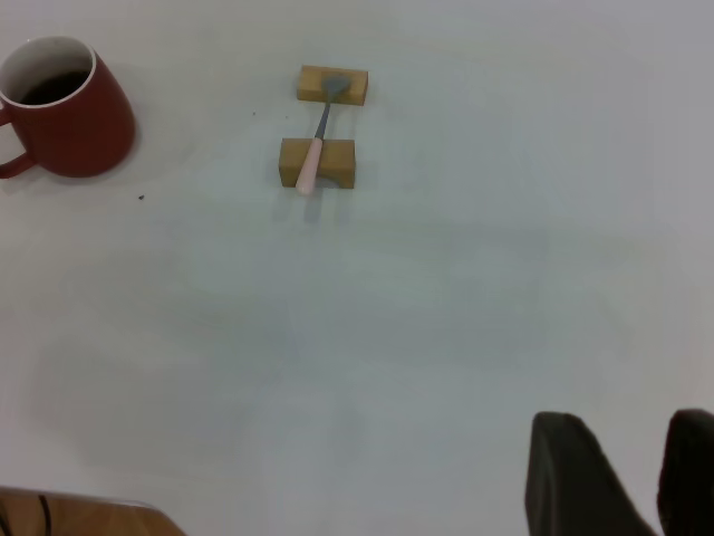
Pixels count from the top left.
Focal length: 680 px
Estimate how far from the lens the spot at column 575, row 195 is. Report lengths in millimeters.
565 millimeters

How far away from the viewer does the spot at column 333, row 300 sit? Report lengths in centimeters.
52.0 centimeters

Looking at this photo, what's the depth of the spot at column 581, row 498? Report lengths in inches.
3.7 inches

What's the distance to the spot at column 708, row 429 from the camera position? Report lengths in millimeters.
114 millimeters

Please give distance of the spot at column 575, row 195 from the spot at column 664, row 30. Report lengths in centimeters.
22.4 centimeters

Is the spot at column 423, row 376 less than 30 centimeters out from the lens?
nope

